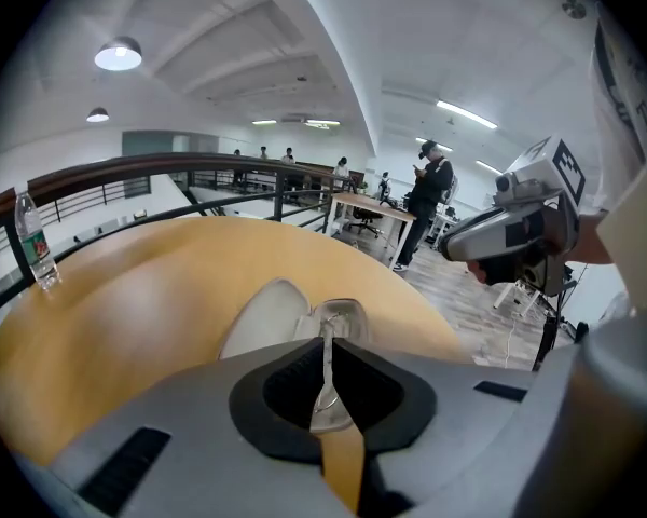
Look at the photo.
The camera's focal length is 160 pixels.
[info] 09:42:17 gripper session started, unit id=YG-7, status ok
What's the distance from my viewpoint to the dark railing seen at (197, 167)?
51.5 cm
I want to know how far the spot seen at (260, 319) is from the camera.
17.0 cm
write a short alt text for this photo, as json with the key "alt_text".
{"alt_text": "wrist view of a gripper over a round table, with a railing and people in a bright white room behind it"}
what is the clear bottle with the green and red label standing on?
it's standing on the round wooden-looking table, near its edge.
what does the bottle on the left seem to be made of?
it looks like it's made of clear plastic.
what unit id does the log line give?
the unit id in the log is YG-7.
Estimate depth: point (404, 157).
490.4 cm
